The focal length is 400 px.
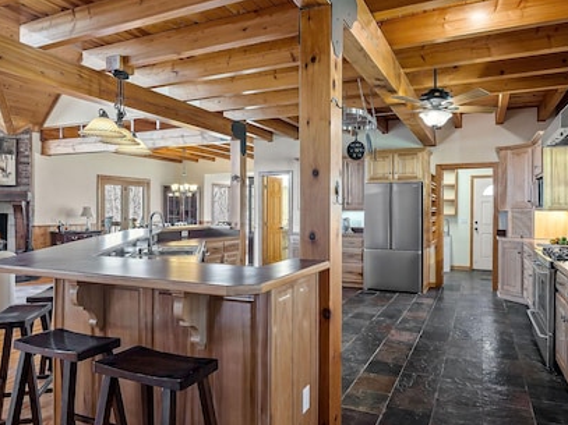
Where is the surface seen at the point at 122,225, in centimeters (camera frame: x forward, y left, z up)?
(1045, 405, -32)

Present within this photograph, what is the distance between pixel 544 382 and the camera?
285 centimetres

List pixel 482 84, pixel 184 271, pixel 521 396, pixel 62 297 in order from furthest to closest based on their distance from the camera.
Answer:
pixel 482 84, pixel 521 396, pixel 62 297, pixel 184 271

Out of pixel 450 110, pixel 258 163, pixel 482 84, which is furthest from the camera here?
pixel 258 163

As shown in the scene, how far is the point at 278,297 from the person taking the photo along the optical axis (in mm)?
1725

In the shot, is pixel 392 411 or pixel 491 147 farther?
pixel 491 147

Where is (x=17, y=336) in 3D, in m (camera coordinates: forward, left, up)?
(4.20, 2.65, -1.24)

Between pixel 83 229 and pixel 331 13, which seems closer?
pixel 331 13

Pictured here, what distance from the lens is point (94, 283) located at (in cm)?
203

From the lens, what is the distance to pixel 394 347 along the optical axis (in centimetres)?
368

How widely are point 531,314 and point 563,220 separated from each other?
1.77 metres

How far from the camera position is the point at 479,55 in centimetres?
358

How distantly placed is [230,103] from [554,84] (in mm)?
3850

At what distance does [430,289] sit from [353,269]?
49.6 inches

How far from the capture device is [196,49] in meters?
3.62

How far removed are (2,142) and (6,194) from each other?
0.94 meters

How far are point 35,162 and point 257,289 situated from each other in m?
8.35

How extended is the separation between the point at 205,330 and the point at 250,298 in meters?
0.25

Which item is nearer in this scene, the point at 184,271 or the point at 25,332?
the point at 184,271

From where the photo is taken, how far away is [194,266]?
1.98 m

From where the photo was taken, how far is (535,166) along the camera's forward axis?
4905 millimetres

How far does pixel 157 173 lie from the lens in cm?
1145

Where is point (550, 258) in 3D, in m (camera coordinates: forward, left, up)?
(3.11, -2.15, -0.37)
